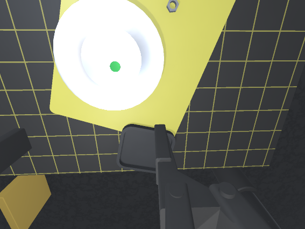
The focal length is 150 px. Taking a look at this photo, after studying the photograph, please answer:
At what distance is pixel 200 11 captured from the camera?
0.27m

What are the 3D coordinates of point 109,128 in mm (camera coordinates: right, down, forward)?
(-105, 33, 364)

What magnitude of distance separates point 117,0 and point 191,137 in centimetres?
33.3

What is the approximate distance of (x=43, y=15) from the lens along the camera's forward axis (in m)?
0.27

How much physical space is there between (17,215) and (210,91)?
181.7cm

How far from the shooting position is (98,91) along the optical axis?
31.8 centimetres

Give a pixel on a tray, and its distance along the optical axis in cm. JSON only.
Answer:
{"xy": [139, 148], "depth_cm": 38.7}

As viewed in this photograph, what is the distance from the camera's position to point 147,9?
0.883ft

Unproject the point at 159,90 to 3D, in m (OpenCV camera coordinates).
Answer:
(0.014, -0.054, 0.331)

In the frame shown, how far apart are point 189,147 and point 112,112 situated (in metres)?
0.22

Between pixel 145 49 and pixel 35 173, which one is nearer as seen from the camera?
pixel 145 49

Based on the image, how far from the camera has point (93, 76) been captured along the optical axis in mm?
310

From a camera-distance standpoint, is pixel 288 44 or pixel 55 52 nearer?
pixel 55 52

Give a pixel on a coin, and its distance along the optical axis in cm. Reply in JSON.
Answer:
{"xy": [115, 66], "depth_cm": 30.2}

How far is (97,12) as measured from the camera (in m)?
0.26

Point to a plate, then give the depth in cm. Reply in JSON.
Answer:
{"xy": [104, 43], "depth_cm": 28.6}

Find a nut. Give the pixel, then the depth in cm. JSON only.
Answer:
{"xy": [176, 4], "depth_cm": 26.0}

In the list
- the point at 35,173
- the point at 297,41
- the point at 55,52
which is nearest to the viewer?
the point at 55,52

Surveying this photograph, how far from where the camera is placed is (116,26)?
0.901 feet

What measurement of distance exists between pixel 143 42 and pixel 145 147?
0.25 m

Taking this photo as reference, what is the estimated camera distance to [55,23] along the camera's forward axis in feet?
0.90
